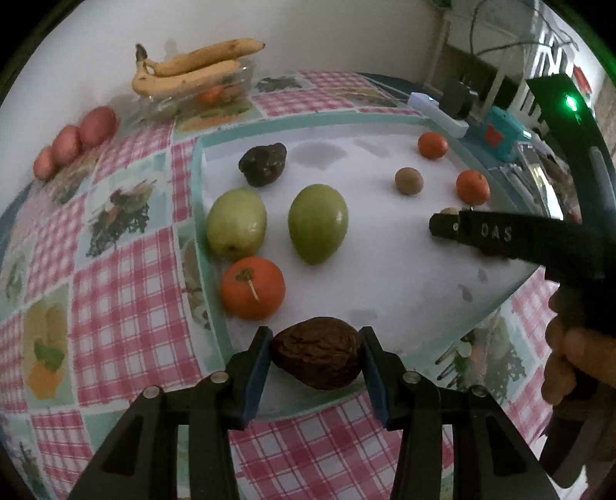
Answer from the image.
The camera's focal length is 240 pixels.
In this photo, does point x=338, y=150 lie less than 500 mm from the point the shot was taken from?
Yes.
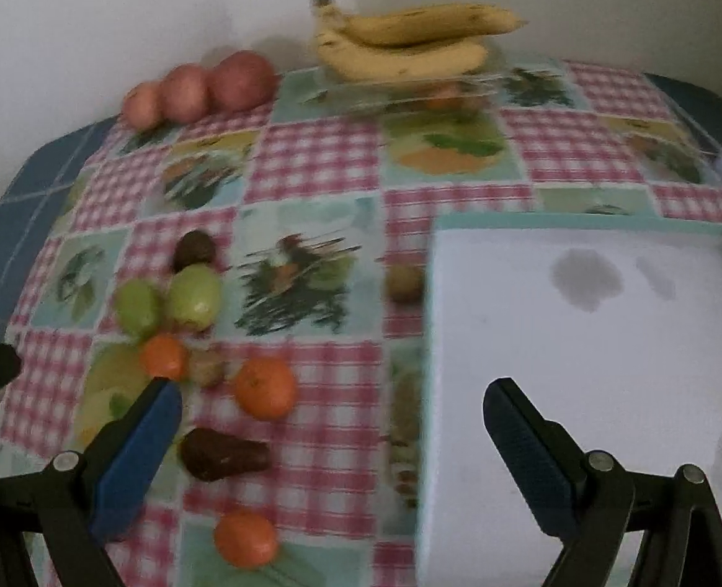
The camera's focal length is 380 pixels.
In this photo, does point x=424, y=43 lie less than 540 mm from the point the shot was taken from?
Yes.
